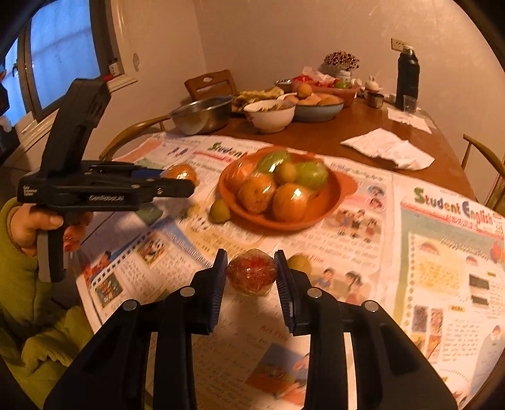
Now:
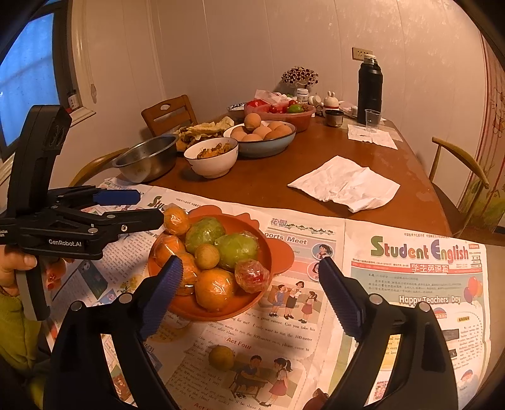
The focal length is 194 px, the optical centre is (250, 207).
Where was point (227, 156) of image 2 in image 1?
[286, 113]
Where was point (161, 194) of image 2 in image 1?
[221, 141]
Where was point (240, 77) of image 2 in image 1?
[283, 56]
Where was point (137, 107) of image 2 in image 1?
[179, 78]
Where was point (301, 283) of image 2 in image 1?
[362, 211]
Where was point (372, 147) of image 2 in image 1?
[410, 128]
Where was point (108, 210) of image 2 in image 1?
[160, 156]
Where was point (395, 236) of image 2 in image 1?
[433, 190]
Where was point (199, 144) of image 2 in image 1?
[255, 103]
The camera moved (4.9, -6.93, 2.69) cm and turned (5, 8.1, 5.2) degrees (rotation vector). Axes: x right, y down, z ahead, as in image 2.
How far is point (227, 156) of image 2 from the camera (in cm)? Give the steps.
Same point in image 1: (286, 113)
Lens distortion: too large to triangulate
Estimated depth ~ 35.1 cm
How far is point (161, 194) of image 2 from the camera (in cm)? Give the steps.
Same point in image 1: (221, 141)
Lens distortion: too large to triangulate
Estimated depth ~ 35.1 cm
